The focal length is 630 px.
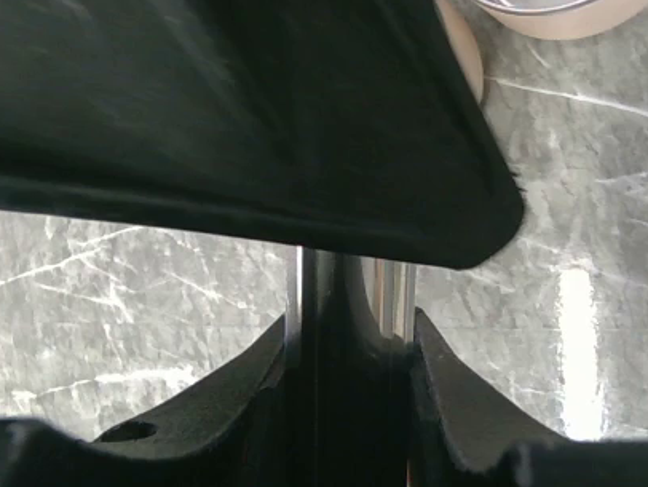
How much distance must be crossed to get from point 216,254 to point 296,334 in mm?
339

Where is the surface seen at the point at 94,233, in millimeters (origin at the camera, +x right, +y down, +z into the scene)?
(-176, -7, 502)

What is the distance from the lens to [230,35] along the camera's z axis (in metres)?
0.07

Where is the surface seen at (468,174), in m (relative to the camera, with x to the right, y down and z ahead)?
(0.019, -0.009, 0.081)

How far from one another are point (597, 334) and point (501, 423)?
0.26 meters

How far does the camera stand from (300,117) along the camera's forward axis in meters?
0.07

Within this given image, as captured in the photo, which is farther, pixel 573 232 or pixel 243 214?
pixel 573 232

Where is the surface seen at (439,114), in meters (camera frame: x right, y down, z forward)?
(0.015, -0.016, 0.078)

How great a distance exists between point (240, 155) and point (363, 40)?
20 millimetres

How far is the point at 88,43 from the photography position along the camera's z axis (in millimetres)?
65

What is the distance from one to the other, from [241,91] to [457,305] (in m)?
0.30

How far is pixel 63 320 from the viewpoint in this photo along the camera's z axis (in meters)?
0.53

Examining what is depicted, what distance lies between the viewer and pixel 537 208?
1.059ft

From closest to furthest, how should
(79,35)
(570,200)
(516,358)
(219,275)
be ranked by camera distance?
(79,35), (570,200), (516,358), (219,275)

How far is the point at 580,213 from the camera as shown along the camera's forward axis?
31.1cm

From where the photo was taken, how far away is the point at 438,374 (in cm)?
9.7

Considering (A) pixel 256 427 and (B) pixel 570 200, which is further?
(B) pixel 570 200

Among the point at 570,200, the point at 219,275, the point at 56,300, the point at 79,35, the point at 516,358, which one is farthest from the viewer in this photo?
the point at 56,300

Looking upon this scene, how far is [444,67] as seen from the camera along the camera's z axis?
0.08 metres

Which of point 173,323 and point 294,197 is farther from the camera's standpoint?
point 173,323

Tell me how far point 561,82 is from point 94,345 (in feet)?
1.30

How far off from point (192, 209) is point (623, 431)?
1.005ft

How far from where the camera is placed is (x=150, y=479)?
48 mm
